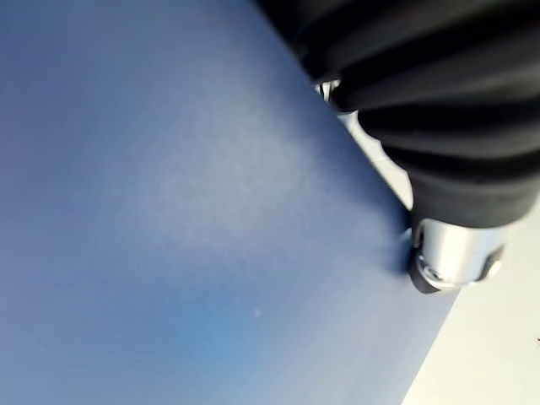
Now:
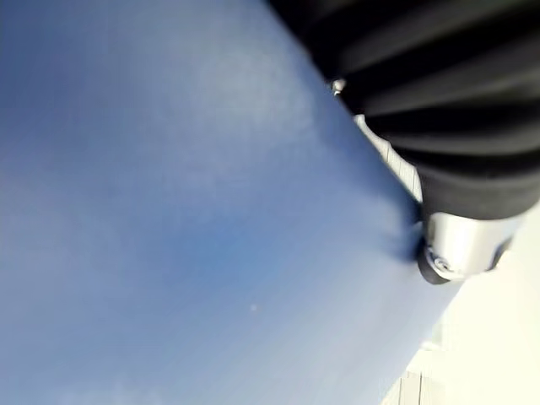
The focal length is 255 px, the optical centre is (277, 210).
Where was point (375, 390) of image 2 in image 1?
out of view
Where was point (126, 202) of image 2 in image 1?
out of view
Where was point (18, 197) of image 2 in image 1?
out of view
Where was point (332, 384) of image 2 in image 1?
out of view
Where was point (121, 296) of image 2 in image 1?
out of view
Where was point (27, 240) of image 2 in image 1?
out of view
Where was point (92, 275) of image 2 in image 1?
out of view
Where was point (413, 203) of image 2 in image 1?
on the gripper
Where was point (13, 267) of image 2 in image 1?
out of view
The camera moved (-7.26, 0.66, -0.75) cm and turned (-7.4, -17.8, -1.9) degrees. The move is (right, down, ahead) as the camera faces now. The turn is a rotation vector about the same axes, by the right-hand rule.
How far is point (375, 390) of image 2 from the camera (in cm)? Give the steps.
Match in image 1: out of view, so can't triangulate
Depth by eye ≈ 14.1 cm
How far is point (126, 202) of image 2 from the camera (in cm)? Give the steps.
Match in image 1: out of view, so can't triangulate
Depth by eye ≈ 4.3 cm
